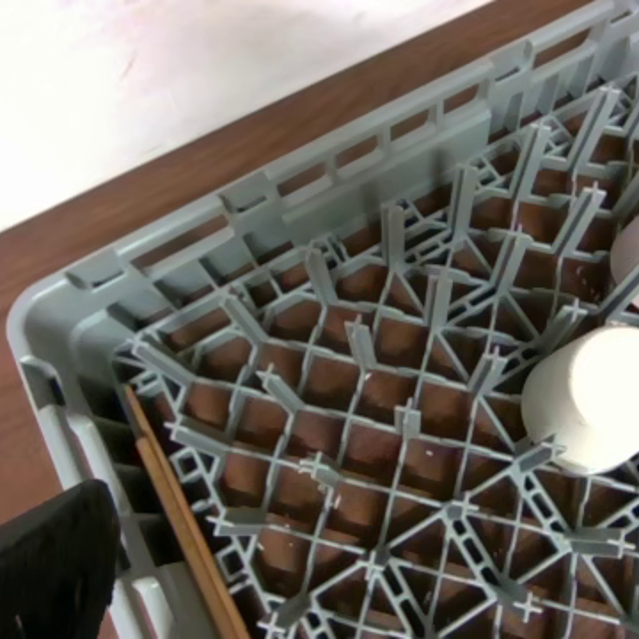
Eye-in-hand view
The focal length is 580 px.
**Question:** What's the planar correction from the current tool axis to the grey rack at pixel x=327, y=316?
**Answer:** left 4.6 cm, down 9.4 cm

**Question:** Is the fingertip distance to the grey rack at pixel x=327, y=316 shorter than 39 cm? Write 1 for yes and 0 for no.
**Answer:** 1

